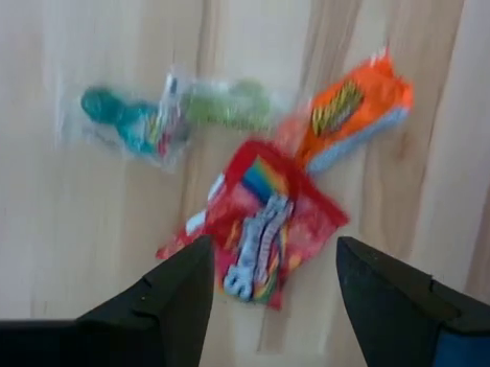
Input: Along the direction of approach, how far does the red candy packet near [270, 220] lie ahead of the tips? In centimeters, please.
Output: 6.3
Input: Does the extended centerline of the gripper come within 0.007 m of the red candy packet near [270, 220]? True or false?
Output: False
